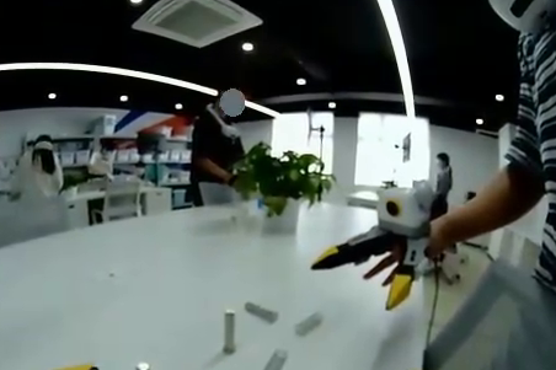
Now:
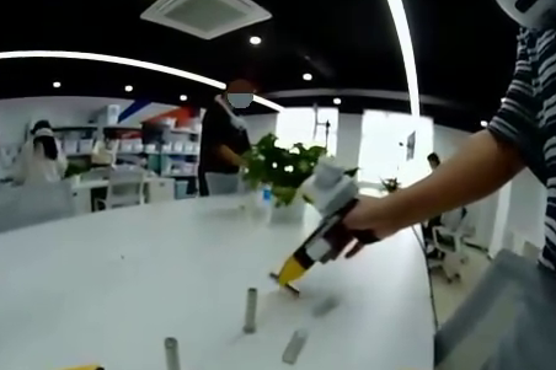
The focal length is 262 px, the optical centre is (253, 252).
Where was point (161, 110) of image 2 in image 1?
[157, 119]
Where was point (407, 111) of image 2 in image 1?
[403, 112]
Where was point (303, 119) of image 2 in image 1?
[297, 125]
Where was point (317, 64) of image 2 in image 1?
[311, 68]
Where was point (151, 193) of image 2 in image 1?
[148, 203]
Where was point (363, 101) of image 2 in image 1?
[358, 104]
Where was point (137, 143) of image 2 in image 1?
[133, 153]
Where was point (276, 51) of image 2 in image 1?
[268, 56]
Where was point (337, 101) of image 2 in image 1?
[332, 105]
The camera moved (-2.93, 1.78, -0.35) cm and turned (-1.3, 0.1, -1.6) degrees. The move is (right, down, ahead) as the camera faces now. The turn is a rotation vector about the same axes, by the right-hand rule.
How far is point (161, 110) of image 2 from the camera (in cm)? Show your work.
In image 1: (157, 119)
Lens distortion: too large to triangulate
Depth by eye ≈ 472.9 cm
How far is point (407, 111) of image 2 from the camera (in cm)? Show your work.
In image 1: (403, 112)
Lens distortion: too large to triangulate
Depth by eye ≈ 385.8 cm
